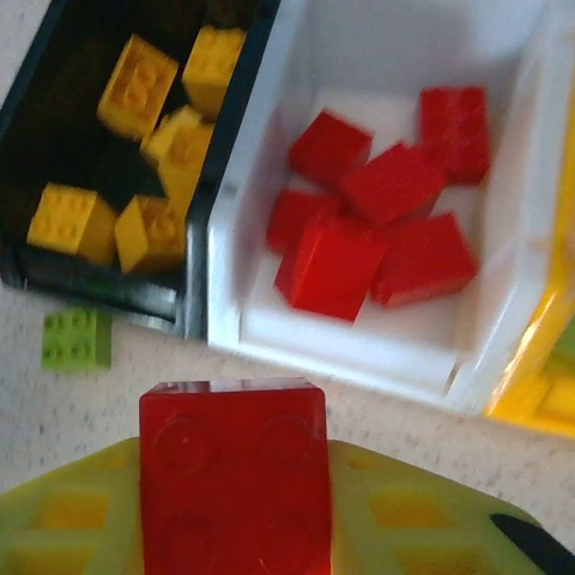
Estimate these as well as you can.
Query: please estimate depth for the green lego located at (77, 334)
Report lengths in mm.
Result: 248 mm
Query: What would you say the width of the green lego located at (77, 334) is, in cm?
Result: 3.5 cm
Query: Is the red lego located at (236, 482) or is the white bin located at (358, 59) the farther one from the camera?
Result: The white bin
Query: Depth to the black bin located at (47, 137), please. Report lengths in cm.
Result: 24.7 cm
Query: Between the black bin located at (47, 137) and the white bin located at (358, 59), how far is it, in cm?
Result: 17.1 cm
